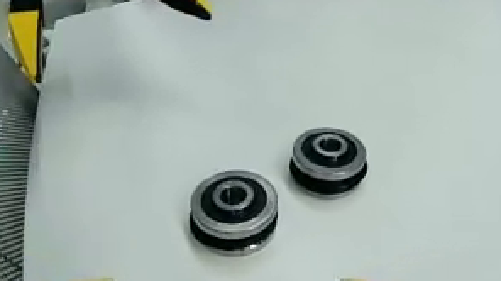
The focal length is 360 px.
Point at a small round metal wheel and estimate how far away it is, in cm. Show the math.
Position in the image: (234, 203)
Opposite edges: (190, 213), (276, 213)
Size in pixels = 276 − 190 = 86 px
Real size ≈ 4.0 cm
Depth = focal length × real size ÷ size in pixels = 360 × 4.0 ÷ 86 = 16.7 cm
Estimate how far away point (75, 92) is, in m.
0.322
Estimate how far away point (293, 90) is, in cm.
28.7
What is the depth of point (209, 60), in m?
0.354
